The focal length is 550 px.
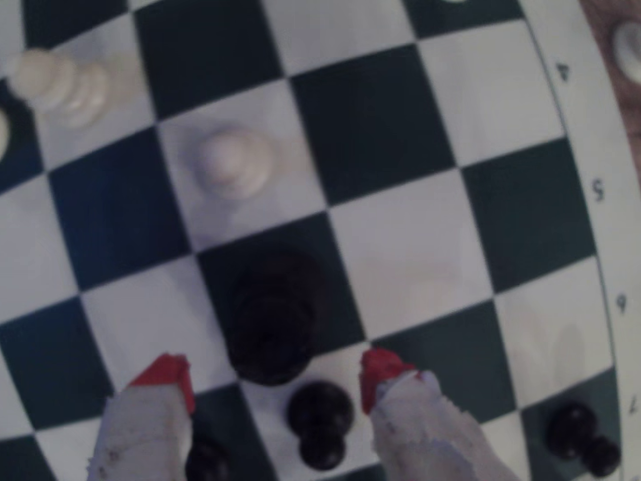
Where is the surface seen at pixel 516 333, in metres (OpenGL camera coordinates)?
(0.056, -0.027, -0.148)

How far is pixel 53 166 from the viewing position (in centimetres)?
14.1

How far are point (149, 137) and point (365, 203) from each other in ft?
0.20

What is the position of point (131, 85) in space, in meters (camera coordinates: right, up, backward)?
(-0.053, 0.044, -0.141)

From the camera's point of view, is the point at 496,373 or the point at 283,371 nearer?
the point at 283,371

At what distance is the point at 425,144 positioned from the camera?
14.5 cm

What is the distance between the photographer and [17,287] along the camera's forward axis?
14.2cm

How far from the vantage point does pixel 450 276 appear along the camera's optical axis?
0.15 meters

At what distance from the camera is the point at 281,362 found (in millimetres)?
99

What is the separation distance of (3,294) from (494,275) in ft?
0.48

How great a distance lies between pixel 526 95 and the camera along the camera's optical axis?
14.5cm

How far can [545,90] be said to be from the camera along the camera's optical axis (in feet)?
0.47

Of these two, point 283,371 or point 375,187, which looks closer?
point 283,371

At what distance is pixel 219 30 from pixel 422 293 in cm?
9.2

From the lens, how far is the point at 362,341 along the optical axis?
0.481 feet

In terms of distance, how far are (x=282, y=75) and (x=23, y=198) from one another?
0.08 metres

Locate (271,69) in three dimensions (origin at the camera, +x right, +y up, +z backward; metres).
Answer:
(-0.013, 0.046, -0.142)

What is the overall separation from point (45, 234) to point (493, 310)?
13.0cm

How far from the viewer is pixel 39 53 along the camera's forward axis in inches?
4.12

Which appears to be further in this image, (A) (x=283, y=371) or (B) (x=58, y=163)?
(B) (x=58, y=163)

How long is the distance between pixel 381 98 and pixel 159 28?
0.217 ft
